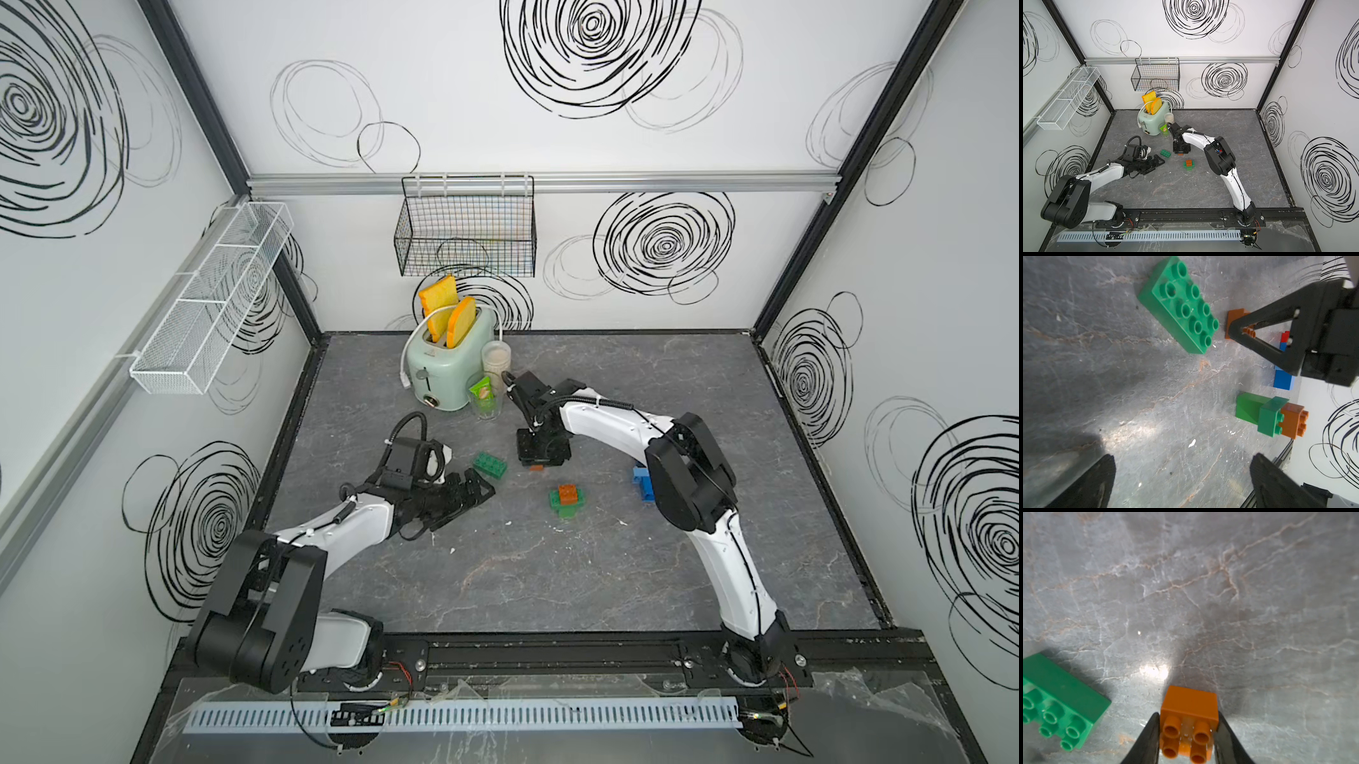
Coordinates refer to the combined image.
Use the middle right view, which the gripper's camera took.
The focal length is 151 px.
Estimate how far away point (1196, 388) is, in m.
0.158
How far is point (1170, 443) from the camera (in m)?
0.143
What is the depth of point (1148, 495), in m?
0.134
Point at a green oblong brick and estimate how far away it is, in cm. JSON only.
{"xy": [1177, 304], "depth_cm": 10.0}
